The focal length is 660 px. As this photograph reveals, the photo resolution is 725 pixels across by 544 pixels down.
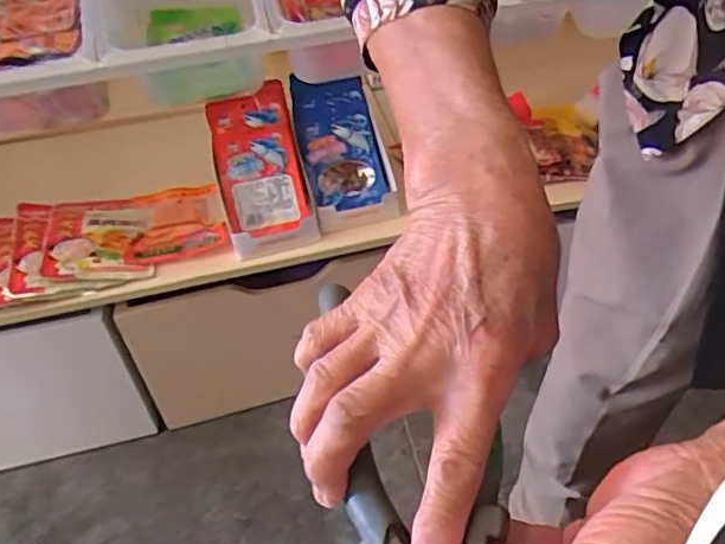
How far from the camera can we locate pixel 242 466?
1086 mm

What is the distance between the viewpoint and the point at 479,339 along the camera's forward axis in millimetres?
238

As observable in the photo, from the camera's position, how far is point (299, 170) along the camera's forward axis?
997mm

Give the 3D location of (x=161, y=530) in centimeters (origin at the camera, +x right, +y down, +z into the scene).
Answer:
(-29.3, 38.3, 101.1)

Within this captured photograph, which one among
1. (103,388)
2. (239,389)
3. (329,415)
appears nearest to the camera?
(329,415)

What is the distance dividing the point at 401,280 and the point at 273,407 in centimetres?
95.8

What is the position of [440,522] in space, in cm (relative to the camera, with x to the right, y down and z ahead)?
(2.8, 8.9, 23.2)

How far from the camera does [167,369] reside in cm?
106.6

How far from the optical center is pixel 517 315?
0.244 meters

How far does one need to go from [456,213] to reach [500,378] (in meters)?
0.067

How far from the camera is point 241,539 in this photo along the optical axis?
0.976 m

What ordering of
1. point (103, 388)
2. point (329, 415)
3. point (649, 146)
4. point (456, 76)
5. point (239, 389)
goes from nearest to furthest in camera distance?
point (329, 415) → point (456, 76) → point (649, 146) → point (103, 388) → point (239, 389)

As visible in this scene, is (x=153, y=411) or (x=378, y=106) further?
(x=378, y=106)

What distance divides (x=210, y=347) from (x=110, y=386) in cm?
15.5

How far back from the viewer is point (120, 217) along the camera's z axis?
1010mm

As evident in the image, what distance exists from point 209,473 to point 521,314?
944 millimetres

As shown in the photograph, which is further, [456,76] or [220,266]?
[220,266]

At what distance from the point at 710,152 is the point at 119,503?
37.91 inches

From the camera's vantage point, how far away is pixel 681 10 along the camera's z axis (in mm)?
390

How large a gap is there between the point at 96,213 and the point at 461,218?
2.806 feet

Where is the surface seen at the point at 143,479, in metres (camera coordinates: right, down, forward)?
(-0.336, 0.324, 1.069)

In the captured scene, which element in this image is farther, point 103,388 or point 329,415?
point 103,388

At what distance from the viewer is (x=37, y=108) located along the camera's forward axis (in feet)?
2.739
